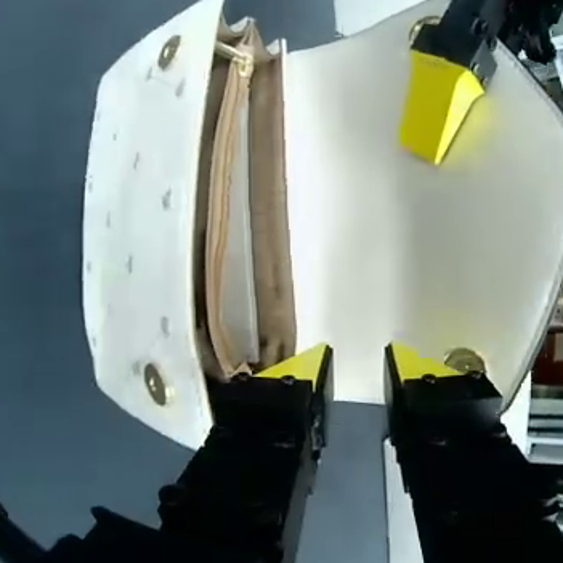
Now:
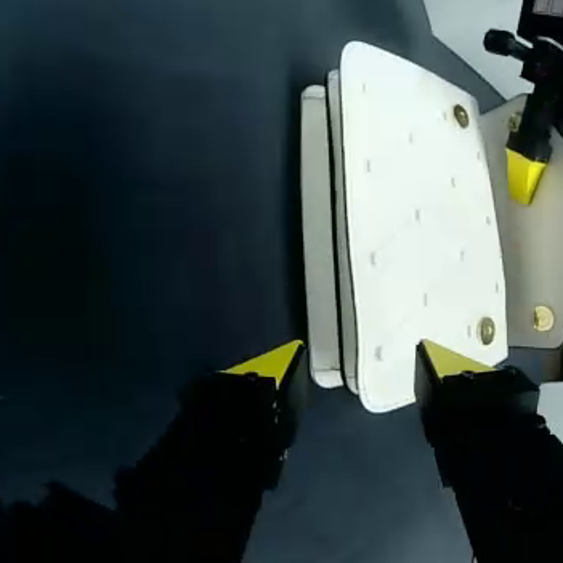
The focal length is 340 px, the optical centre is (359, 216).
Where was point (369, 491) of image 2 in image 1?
hidden
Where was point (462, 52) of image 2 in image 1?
hidden
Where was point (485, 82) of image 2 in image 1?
hidden
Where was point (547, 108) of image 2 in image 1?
moved
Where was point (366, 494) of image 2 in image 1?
hidden
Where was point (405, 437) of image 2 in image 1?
hidden
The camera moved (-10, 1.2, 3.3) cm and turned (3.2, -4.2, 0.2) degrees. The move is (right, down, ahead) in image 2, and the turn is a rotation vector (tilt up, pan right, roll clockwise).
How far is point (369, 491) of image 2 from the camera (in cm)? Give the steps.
Match in image 1: hidden, so can't triangulate
Depth ≈ 19.4 cm
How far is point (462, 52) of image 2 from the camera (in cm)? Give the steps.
Match in image 1: hidden, so can't triangulate
Depth ≈ 45.7 cm
